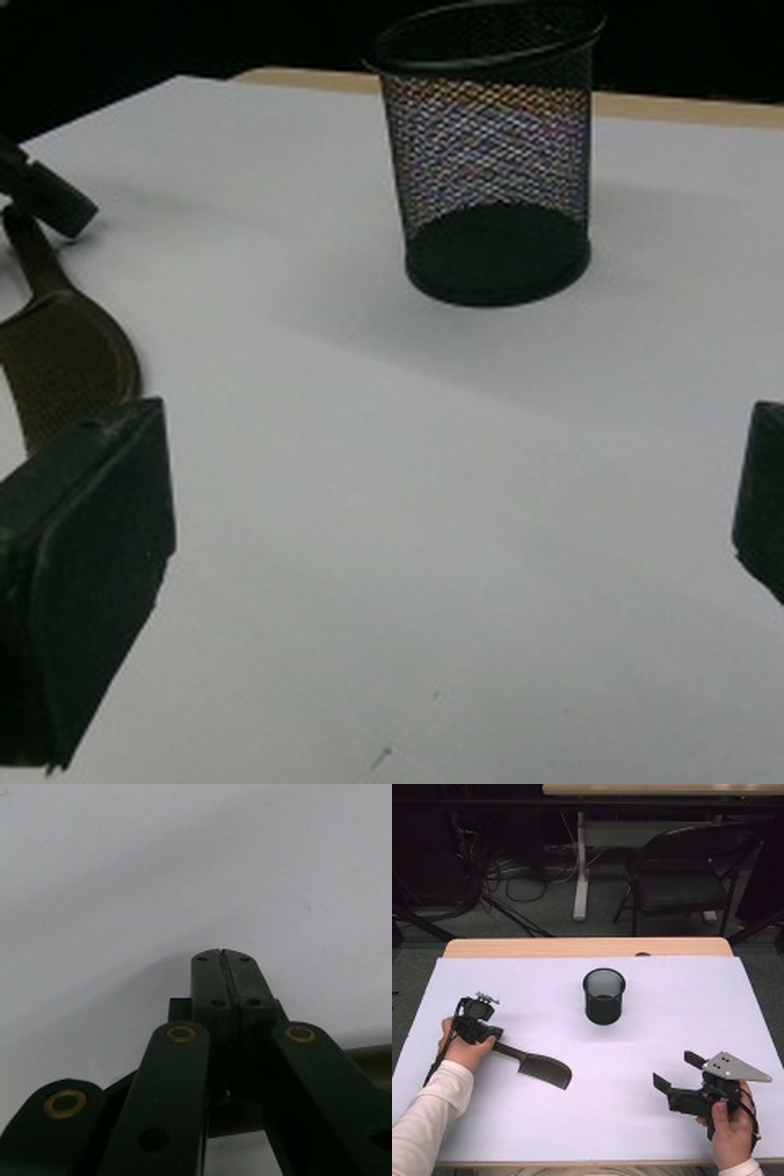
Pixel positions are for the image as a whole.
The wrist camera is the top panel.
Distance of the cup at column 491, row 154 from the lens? From the lens, the cup at column 491, row 154 is about 25.3 centimetres away.
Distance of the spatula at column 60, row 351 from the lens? From the lens, the spatula at column 60, row 351 is about 30.5 centimetres away.
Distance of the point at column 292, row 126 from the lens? From the lens, the point at column 292, row 126 is about 50.0 centimetres away.
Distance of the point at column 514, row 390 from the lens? From the lens, the point at column 514, row 390 is about 25.3 centimetres away.
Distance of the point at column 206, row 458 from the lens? From the lens, the point at column 206, row 458 is about 24.9 centimetres away.
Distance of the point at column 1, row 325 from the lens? From the lens, the point at column 1, row 325 is about 33.2 centimetres away.
